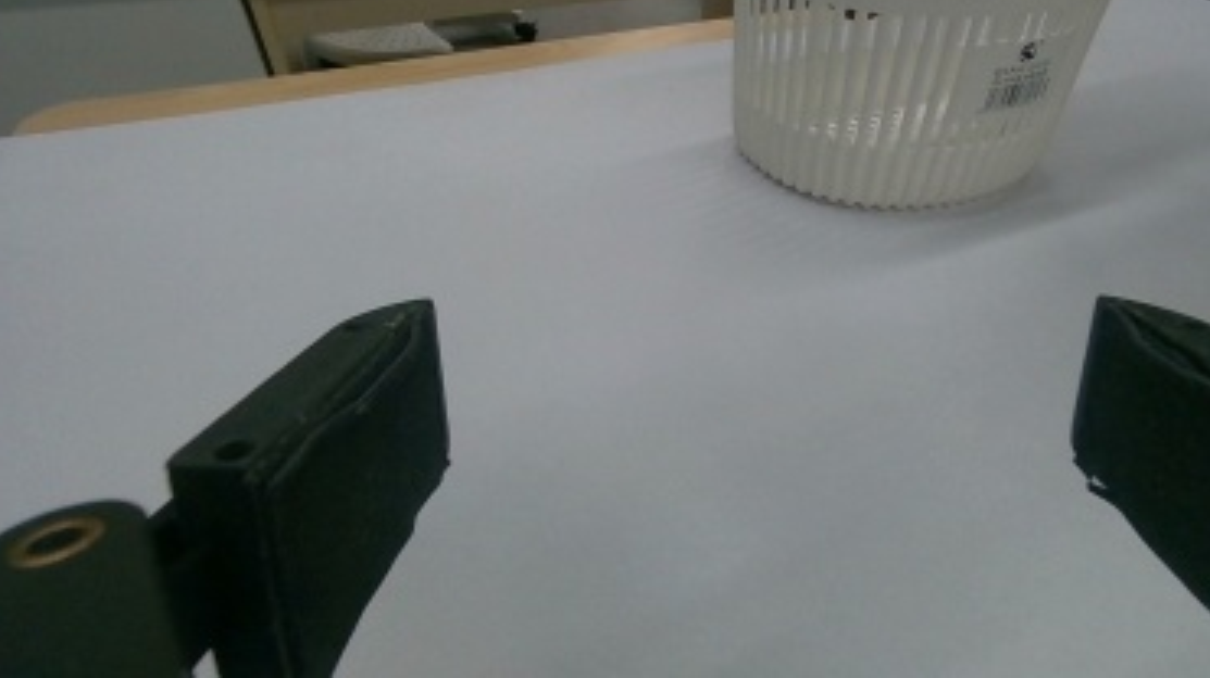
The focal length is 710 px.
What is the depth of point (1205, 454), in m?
0.073
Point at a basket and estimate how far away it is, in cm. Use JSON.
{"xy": [908, 57], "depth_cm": 25.1}
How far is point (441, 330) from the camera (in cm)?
23.4
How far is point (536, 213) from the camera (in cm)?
29.1
